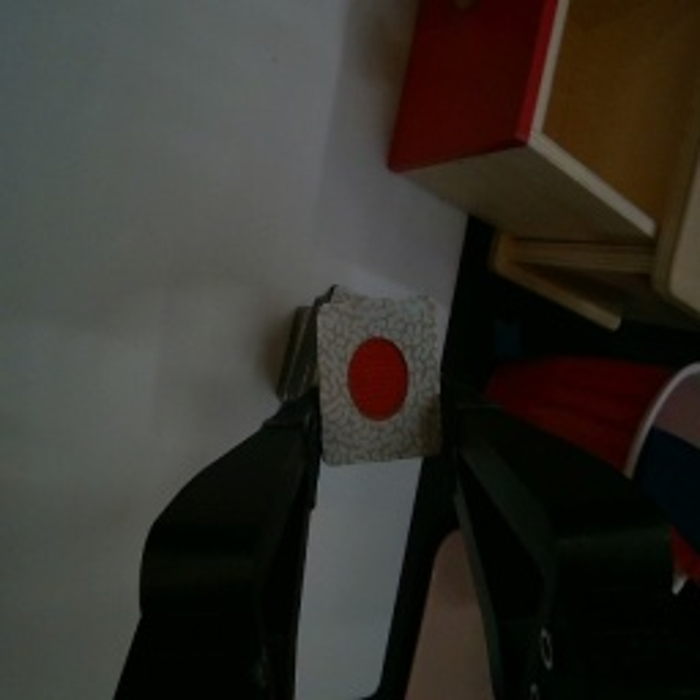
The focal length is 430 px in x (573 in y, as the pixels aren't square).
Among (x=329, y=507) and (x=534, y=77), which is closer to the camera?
(x=534, y=77)

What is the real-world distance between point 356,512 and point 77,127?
0.200 meters

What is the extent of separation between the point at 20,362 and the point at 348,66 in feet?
0.569

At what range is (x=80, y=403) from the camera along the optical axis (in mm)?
176

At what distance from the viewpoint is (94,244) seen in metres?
0.170

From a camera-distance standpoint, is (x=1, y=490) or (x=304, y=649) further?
(x=304, y=649)

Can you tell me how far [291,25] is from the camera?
0.194 meters

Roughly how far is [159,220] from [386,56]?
13.0 cm

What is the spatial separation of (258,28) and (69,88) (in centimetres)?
7.8

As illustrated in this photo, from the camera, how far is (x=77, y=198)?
164 millimetres

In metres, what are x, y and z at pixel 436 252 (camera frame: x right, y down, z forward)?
(0.050, -0.044, 0.258)

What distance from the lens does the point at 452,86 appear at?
19.0 centimetres

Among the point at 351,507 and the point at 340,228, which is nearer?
the point at 340,228

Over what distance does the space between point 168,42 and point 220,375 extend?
0.108m

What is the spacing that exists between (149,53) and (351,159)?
0.097m

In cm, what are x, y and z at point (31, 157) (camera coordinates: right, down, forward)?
(-11.8, -5.3, 15.5)

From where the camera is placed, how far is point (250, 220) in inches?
7.83

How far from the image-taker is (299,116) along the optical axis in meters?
0.203

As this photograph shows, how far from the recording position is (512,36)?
0.524ft

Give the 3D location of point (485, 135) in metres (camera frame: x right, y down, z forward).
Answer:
(0.052, -0.063, 0.167)

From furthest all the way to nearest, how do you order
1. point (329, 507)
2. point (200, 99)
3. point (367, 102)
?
point (329, 507), point (367, 102), point (200, 99)

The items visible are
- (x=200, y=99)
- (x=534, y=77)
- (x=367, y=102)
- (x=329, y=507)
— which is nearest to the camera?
(x=534, y=77)

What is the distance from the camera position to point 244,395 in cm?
21.1
